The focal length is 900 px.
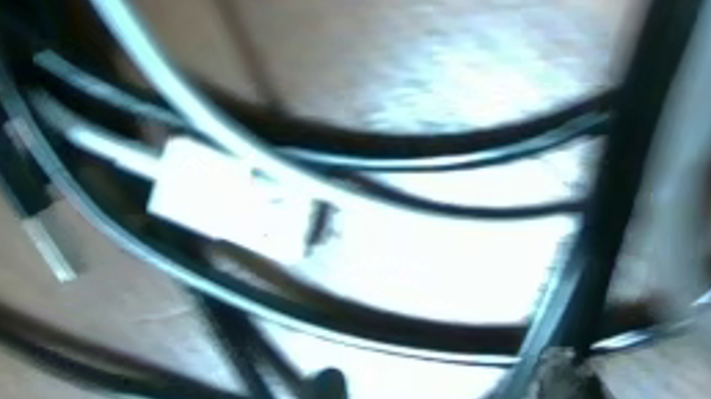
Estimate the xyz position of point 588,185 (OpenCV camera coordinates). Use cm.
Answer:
(3.3, -0.2, 12.3)

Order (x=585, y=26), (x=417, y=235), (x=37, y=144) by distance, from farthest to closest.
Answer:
1. (x=37, y=144)
2. (x=417, y=235)
3. (x=585, y=26)

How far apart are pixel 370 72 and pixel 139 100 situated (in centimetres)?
4.2

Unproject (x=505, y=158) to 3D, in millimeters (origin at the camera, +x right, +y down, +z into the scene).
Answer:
(22, -6, 127)

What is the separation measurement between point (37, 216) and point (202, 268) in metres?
0.036

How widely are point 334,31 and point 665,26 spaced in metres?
0.049

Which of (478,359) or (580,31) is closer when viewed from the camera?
(580,31)

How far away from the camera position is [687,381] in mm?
125

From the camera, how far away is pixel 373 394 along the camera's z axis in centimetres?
15.0

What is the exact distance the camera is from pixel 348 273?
0.145 metres

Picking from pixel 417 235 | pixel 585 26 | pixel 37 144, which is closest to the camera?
pixel 585 26

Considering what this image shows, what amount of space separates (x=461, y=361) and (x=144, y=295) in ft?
0.200

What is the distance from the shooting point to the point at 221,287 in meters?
0.156

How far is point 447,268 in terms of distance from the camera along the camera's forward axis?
0.137 metres

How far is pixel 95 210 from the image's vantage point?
161 mm

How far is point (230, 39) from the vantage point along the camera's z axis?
143mm

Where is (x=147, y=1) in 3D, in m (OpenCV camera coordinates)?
(-0.034, -0.033, 0.148)

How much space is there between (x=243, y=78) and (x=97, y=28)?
0.096ft

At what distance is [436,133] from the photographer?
5.17 inches

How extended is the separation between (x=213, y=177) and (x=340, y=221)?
0.072 ft

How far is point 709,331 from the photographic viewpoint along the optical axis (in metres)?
0.122

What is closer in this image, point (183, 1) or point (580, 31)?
point (580, 31)
